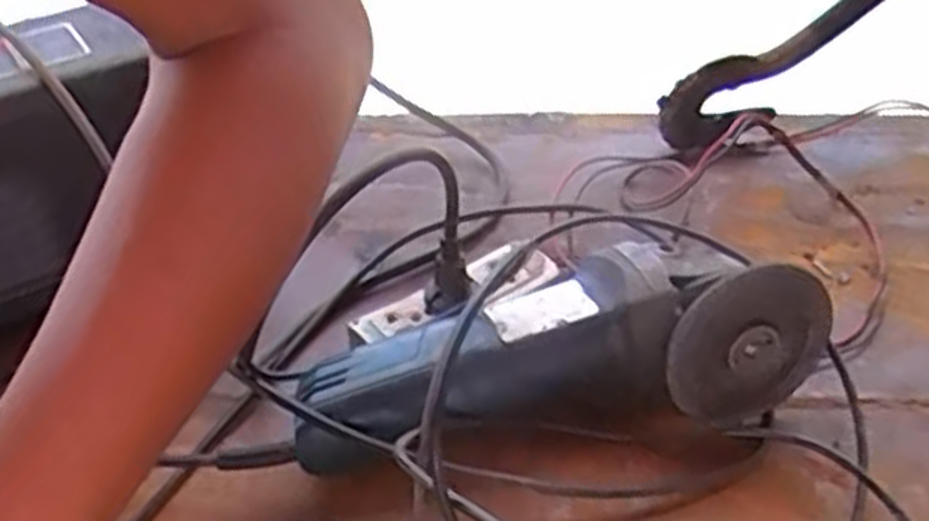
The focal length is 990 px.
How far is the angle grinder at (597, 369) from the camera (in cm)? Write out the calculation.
Endpoints: (299, 383), (833, 317)
Real size ≈ 29.6 cm
Size in pixels = √((833 - 299)² + (383 - 317)²) = 538 px
Depth = focal length × real size / size in pixels = 990 × 29.6 / 538 = 54.5 cm
